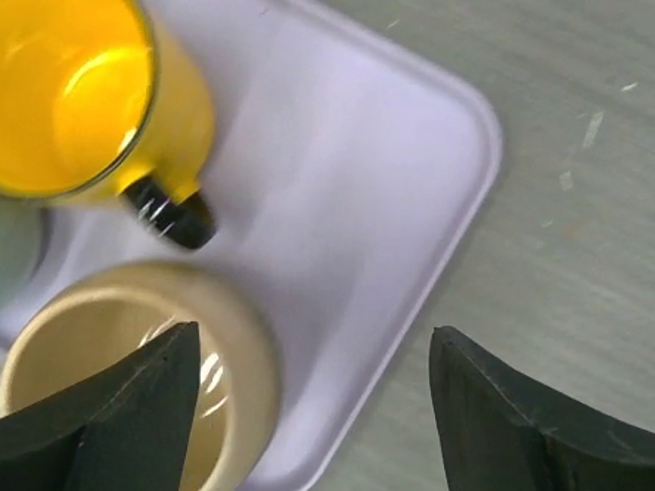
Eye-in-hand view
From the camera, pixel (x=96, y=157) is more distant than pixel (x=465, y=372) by 15 centimeters.
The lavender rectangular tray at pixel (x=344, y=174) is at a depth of 28 centimeters.
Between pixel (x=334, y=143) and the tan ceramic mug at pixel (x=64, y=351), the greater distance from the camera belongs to pixel (x=334, y=143).
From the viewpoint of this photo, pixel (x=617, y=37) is 27 centimeters away.
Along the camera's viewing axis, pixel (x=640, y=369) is 27 centimeters out.
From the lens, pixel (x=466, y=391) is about 11 centimeters away.
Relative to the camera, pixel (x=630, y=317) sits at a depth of 27 centimeters.
